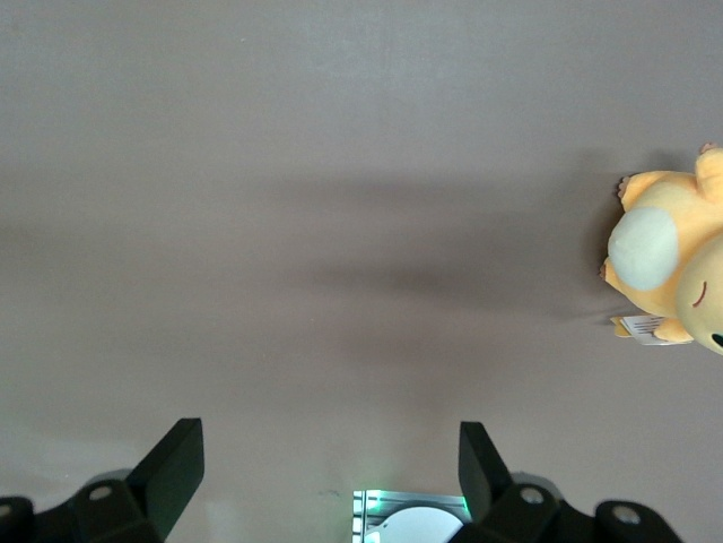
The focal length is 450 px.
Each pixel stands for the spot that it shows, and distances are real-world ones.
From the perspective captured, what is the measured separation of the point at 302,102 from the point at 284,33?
65mm

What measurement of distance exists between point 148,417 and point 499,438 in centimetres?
51.5

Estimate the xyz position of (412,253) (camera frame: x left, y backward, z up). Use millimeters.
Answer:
(-53, -535, 17)

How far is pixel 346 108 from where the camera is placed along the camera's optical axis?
47.1 centimetres

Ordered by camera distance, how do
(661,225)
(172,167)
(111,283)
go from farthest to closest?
(111,283), (172,167), (661,225)

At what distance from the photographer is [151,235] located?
538 millimetres

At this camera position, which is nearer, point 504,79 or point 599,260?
point 504,79

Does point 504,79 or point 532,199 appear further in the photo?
point 532,199

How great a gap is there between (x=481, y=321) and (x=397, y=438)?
8.61 inches

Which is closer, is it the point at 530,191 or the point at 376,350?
the point at 530,191

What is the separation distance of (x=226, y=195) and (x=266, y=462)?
404 millimetres

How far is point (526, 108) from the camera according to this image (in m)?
0.465

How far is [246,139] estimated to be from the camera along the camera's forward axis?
489 mm

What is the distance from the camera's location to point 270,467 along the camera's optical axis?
26.57 inches

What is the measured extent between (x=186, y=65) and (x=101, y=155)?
0.145 metres

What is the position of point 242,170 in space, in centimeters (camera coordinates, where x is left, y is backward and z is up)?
(14.1, -50.2, 11.0)

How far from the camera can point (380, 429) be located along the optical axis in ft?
2.099

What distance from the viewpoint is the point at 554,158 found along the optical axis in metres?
0.485

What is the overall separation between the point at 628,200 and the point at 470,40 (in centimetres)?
23.1

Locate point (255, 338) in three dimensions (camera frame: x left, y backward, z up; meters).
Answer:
(0.148, -0.590, -0.093)

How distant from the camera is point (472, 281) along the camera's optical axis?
547 millimetres

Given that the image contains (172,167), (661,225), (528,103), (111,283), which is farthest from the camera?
(111,283)

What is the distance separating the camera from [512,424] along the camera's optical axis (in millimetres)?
624
